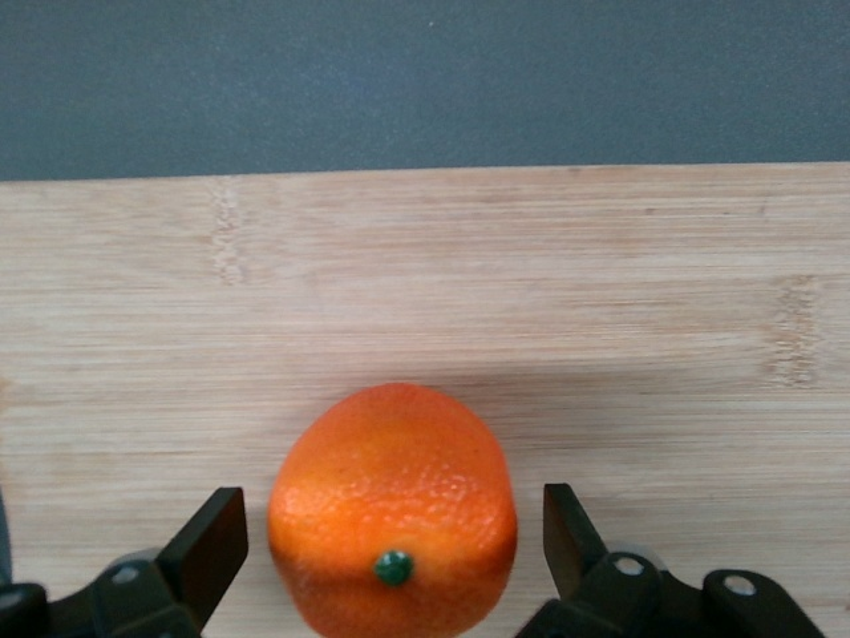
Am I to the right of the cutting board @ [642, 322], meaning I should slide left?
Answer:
No.
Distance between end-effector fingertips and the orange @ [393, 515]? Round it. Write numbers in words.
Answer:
Five centimetres.
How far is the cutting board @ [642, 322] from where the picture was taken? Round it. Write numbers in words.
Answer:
Seventeen centimetres.
